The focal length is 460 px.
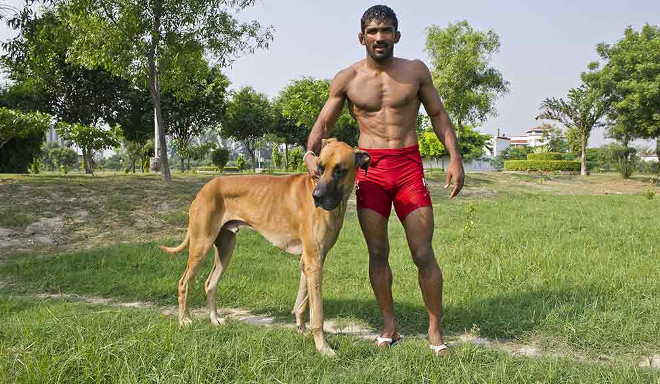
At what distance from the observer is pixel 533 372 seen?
128 inches

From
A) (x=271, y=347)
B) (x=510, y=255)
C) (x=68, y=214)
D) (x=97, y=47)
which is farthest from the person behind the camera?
(x=97, y=47)

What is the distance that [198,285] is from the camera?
6035 mm

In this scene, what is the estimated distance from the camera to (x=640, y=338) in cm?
408

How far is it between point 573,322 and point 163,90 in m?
16.8

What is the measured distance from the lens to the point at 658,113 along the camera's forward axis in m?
27.3

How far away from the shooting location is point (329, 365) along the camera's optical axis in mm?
3412

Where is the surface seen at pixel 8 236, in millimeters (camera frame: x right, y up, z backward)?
(-6504, -897, -9250)

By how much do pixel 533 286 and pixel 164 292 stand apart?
4580 mm

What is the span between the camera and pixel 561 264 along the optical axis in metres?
6.23

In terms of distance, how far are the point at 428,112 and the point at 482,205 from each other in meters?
10.0

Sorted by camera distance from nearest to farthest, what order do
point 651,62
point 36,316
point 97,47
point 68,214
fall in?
point 36,316 < point 68,214 < point 97,47 < point 651,62

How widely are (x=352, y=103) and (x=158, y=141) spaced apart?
20.4 m

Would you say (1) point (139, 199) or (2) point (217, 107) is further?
(2) point (217, 107)

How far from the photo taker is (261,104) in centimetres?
4566

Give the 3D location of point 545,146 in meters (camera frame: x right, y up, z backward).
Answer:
(28.38, 6.00, -60.09)

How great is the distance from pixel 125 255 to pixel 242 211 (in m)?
4.02

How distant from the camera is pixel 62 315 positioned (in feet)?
14.2

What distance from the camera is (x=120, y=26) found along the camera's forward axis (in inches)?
554

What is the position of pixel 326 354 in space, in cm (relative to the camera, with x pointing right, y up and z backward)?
(-3, -128, -360)

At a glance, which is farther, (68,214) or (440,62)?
(440,62)

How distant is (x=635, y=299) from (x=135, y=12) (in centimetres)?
1445

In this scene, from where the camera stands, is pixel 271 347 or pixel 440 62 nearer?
pixel 271 347
